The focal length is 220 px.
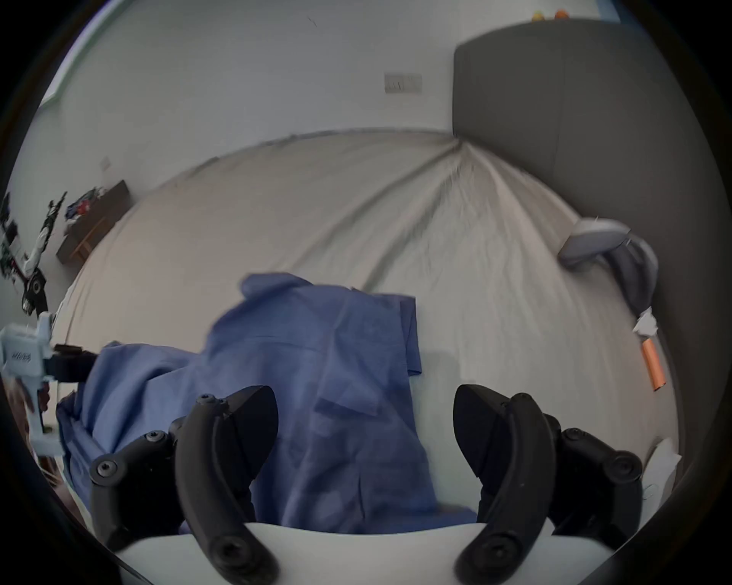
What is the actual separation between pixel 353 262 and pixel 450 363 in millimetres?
139

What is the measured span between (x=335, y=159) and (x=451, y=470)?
2.046ft

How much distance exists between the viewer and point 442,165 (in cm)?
42.0

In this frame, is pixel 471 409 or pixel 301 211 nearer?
pixel 471 409

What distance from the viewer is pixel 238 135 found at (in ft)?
2.709

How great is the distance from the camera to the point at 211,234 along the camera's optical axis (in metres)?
0.310

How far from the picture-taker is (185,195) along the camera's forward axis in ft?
1.721

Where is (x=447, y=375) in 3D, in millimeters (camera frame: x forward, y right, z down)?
(144, 59, 60)

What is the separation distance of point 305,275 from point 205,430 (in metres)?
0.180

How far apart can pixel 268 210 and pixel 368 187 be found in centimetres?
17.8

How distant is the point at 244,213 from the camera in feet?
1.115

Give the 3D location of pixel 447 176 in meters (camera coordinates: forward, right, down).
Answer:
(0.377, 0.163, -0.235)

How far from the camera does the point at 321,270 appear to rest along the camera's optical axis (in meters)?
0.225

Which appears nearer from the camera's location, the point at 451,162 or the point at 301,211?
the point at 301,211

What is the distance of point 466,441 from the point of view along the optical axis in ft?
0.320

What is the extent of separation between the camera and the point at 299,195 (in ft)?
1.168

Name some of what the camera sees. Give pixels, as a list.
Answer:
- orange tube [653,366]
- shirt [317,376]

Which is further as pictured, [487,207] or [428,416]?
[487,207]
